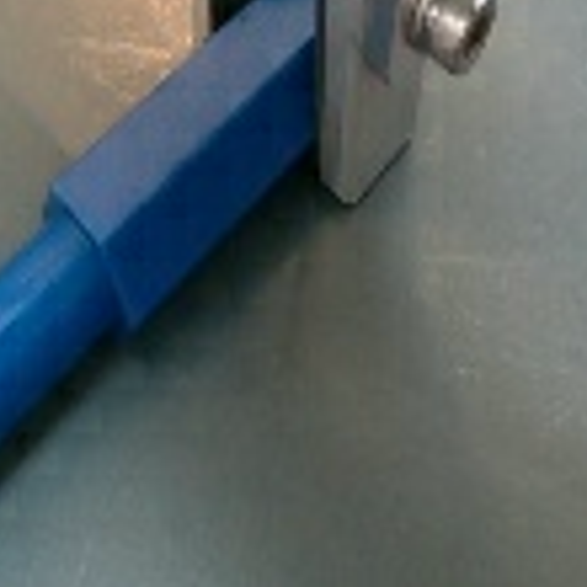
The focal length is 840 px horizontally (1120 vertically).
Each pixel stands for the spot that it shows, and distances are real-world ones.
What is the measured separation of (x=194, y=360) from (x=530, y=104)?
2.86 inches

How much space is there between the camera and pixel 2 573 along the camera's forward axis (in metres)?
0.113

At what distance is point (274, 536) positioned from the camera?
11.7cm

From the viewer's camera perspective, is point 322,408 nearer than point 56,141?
Yes

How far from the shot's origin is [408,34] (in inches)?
5.22

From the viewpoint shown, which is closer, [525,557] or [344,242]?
[525,557]

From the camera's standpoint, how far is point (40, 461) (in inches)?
4.76

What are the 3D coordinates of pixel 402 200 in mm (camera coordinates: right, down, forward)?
(19, -12, 144)

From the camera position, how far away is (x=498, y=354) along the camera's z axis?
0.431 ft

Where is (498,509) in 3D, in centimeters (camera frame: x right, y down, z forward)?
(2.9, 2.3, 12.1)

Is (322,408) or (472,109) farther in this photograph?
(472,109)

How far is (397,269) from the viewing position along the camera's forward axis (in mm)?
138

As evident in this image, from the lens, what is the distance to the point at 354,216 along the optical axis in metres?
0.142

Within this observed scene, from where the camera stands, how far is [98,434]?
12.3cm

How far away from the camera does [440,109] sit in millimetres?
154

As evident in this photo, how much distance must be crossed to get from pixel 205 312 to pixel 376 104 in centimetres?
3.9

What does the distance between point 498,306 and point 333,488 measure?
0.036 meters

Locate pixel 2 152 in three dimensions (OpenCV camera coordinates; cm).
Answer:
(-5.2, -1.9, 14.6)

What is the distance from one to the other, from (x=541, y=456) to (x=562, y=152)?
46mm

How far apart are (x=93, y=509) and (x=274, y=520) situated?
1.02 inches

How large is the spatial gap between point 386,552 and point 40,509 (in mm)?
49
